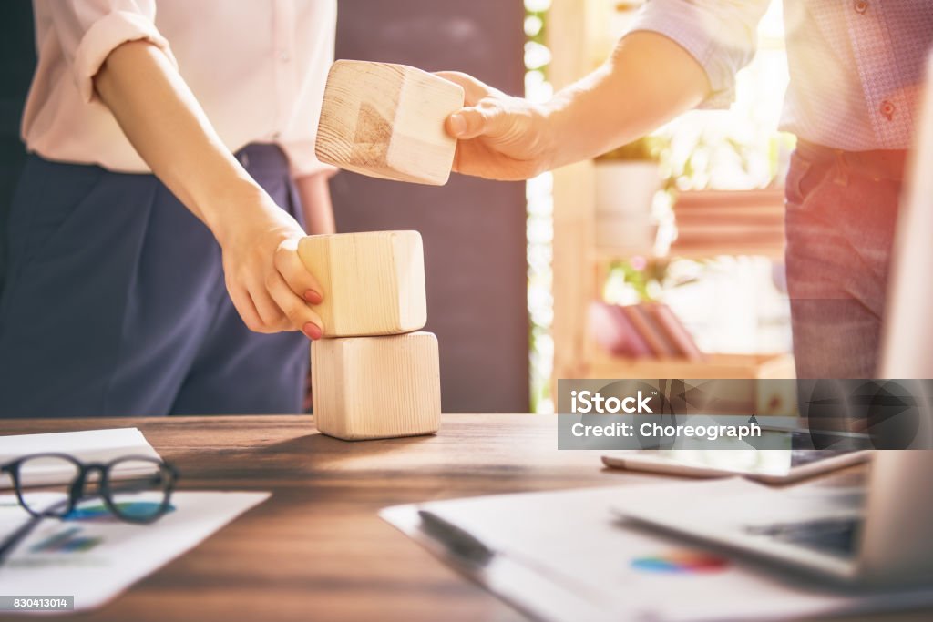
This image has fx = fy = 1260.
**Is the pen at pixel (456, 539) or is the tablet at pixel (741, 462) the farther one from the camera? Answer in a sentence.**
The tablet is further.

**What does the tablet at pixel (741, 462) measure lengthwise? Measure in centimeters. No need to be exact. Tell me briefly.**
Maybe 21 centimeters.

